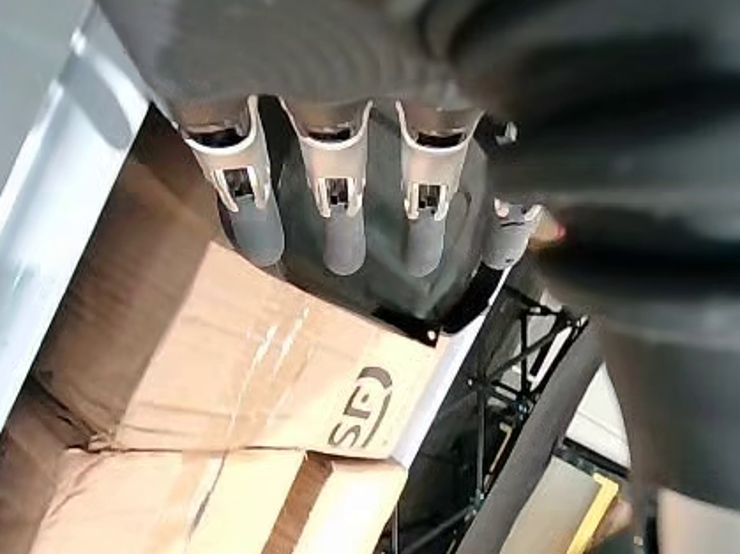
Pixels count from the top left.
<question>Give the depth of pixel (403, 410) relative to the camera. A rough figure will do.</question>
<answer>~441 millimeters</answer>
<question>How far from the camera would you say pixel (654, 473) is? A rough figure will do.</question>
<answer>~60 millimeters</answer>
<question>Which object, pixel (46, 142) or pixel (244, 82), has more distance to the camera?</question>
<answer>Pixel (46, 142)</answer>
